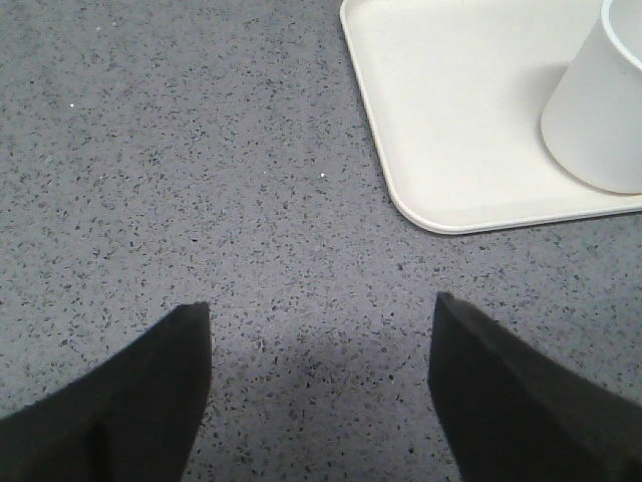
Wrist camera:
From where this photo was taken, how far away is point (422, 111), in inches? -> 13.0
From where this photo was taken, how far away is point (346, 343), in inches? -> 9.8
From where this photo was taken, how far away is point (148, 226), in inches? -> 10.9
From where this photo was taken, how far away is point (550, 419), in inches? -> 2.6
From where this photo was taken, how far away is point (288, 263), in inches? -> 10.6
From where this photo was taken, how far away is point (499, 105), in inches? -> 13.3
